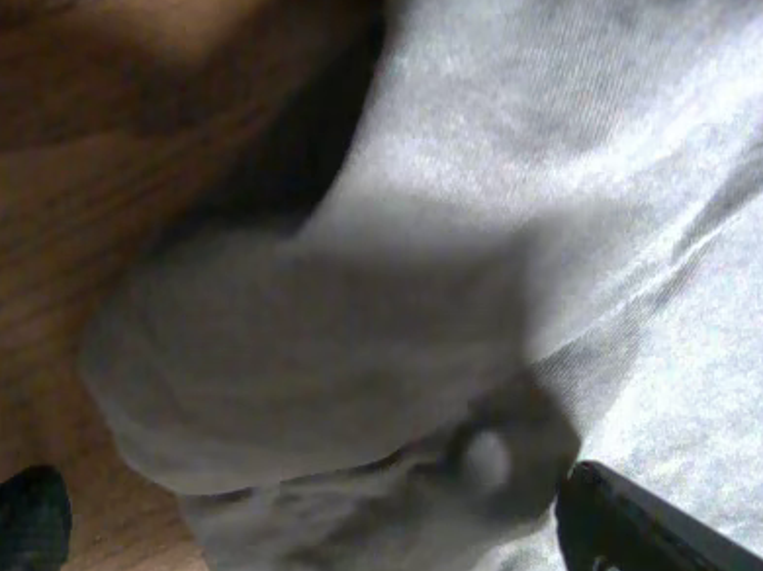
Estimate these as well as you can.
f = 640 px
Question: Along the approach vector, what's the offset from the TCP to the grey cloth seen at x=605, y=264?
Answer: ~2.0 cm

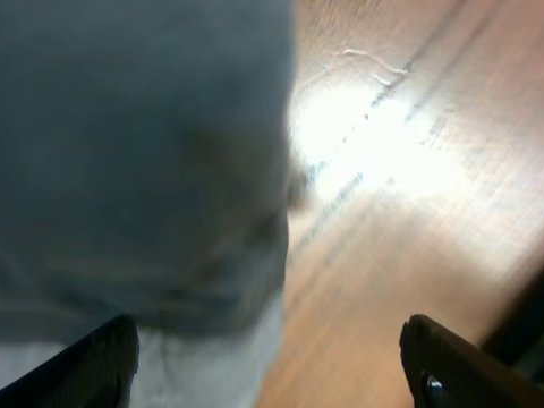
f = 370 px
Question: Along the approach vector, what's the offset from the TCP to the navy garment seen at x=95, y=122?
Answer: ~2.5 cm

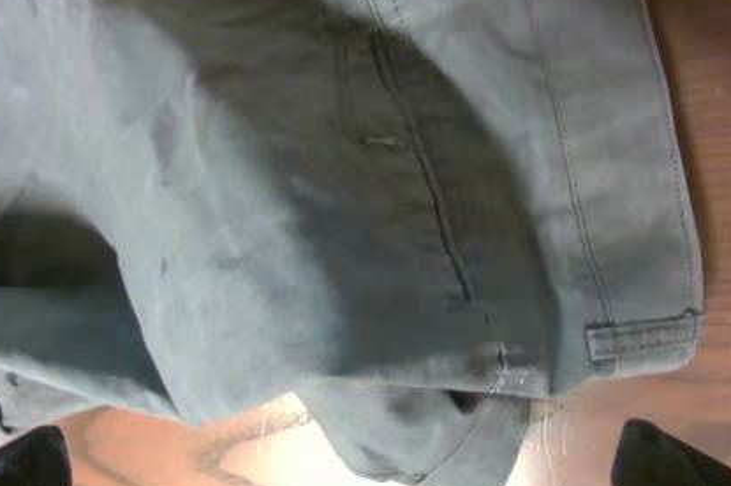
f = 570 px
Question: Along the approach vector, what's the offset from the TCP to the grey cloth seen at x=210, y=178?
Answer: ~9.7 cm

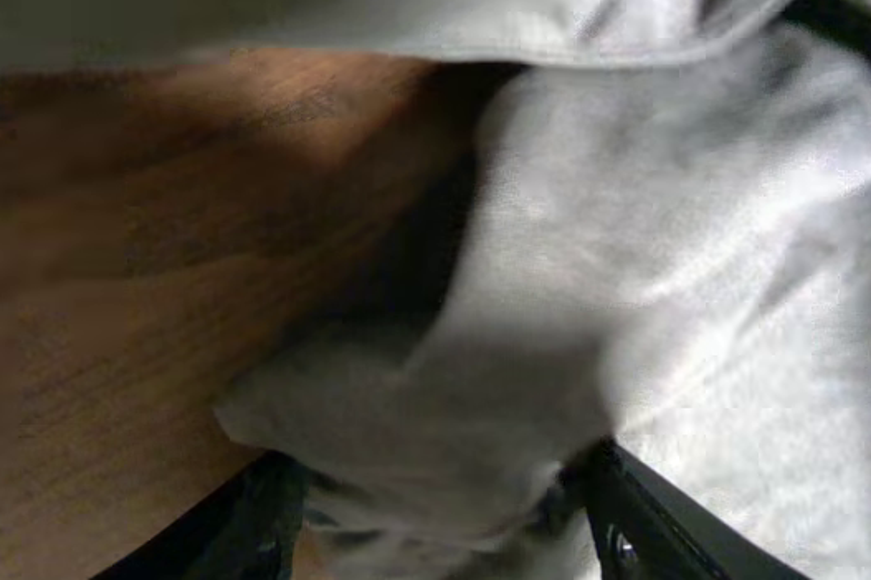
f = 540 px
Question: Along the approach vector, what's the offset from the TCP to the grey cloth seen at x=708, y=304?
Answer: ~1.3 cm

